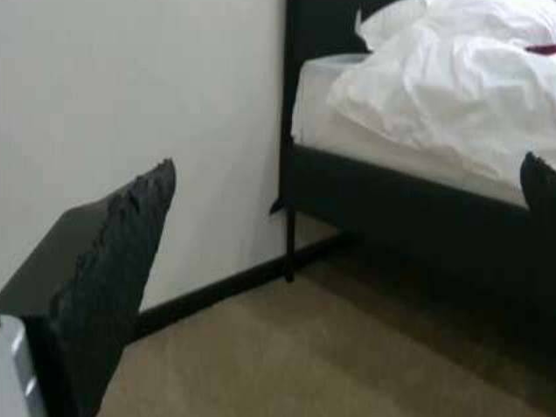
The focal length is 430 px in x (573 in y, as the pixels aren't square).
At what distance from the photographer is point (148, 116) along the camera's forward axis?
0.996m

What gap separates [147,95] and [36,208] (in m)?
0.281

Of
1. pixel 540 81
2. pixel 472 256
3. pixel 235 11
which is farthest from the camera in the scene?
pixel 235 11

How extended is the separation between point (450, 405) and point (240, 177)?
681 millimetres

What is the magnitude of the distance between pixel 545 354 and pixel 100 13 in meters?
1.167

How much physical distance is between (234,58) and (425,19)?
19.67 inches

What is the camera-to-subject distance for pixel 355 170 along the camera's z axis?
1.106 metres

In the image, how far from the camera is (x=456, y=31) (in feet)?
3.253

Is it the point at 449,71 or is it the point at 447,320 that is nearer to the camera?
the point at 449,71

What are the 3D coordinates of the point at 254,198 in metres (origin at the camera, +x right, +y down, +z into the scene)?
(-0.063, -0.022, 1.254)

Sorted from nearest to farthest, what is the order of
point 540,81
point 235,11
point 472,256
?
1. point 540,81
2. point 472,256
3. point 235,11

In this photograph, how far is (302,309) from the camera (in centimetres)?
119.0

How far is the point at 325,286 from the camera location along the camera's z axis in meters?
1.297

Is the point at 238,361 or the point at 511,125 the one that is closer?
the point at 511,125

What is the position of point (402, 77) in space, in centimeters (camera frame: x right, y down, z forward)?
(29.5, -23.2, 97.4)

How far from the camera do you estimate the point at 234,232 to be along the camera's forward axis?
4.016 feet

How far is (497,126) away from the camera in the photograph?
2.652 feet

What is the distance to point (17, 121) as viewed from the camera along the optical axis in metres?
0.831

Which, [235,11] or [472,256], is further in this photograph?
[235,11]

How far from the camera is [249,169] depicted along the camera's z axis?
1.226 m

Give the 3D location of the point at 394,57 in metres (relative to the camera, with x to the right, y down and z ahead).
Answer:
(0.287, -0.278, 1.011)

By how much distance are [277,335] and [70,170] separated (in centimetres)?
54.4

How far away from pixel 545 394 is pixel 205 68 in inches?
37.84
